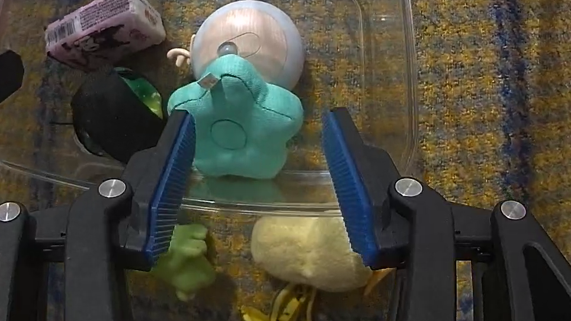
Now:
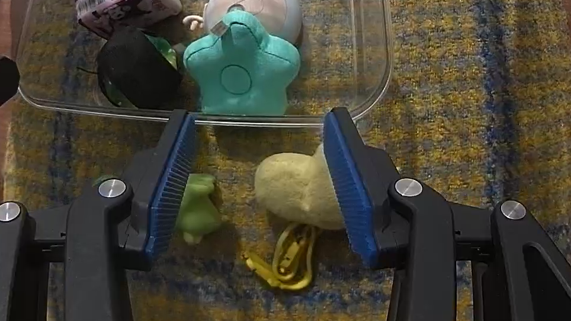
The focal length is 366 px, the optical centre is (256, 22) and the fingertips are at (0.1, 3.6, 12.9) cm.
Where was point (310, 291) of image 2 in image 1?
out of view
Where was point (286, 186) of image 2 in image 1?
[287, 253]
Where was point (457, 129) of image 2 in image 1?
[471, 177]
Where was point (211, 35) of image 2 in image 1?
[199, 85]
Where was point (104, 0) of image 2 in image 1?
[75, 30]
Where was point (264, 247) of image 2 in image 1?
[261, 299]
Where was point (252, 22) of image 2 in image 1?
[246, 73]
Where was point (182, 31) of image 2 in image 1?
[167, 64]
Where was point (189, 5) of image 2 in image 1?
[174, 33]
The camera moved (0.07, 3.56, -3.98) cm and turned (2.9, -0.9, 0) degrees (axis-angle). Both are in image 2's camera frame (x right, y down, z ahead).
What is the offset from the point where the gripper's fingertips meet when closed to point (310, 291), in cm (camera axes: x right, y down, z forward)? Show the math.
Same point in image 1: out of view, so can't triangulate
Depth by eye ≈ 20.7 cm
Right of the camera ≈ 3.9 cm
Down from the camera ≈ 19.2 cm
From the fingertips = (right, down, depth) − fingertips = (3.9, 19.2, 20.7) − (0.1, 3.6, 12.9) = (3.8, 15.6, 7.8) cm
Between the fingers? no
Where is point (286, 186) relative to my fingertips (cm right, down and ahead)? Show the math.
Same point in image 1: (287, 253)
Lens distortion: too large to triangulate
Depth by eye ≈ 20.2 cm
Right of the camera ≈ 1.8 cm
Down from the camera ≈ 9.8 cm
From the fingertips = (right, down, depth) − fingertips = (1.8, 9.8, 20.2) − (0.1, 3.6, 12.9) = (1.7, 6.2, 7.3) cm
Between the fingers? no
